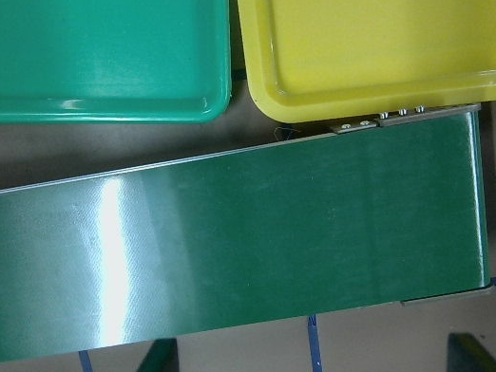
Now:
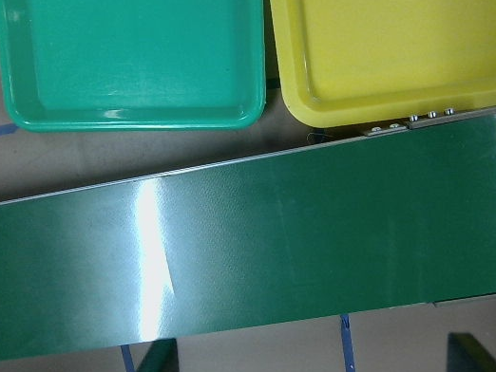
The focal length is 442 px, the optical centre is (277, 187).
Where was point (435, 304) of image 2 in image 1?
[403, 303]
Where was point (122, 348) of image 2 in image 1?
[80, 354]
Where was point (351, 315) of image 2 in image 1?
[320, 315]
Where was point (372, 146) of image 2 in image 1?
[342, 143]
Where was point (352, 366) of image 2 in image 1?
[318, 364]
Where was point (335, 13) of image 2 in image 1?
[305, 3]
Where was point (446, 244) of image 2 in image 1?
[414, 243]
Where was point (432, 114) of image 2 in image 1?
[403, 111]
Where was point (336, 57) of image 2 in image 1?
[306, 49]
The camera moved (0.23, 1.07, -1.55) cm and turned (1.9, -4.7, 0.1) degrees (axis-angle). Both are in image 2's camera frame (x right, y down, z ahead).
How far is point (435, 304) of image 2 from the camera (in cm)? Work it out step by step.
Same point in image 1: (403, 303)
Lens distortion: small
With the camera's turn undone = (403, 303) rotated by (-1.9, 4.7, -0.1) degrees = (445, 322)
Shift in y = 322 - 304 = 18 px
Pixels from centre = 322 - 187 = 135 px
Depth = (focal length * move down - pixels from centre * move ahead) / shift = (442 * 1.07 - 135 * (-1.55)) / 18 = (472.94 - (-209.25)) / 18 = 682.19 / 18 = 37.9 cm
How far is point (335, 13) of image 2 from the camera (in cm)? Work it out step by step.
Same point in image 1: (305, 3)
Lens distortion: small
With the camera's turn undone = (305, 3) rotated by (-1.9, 4.7, -0.1) degrees = (341, 18)
Shift in x = 341 - 335 = 6 px, too small to triangulate
Depth: about 40.9 cm
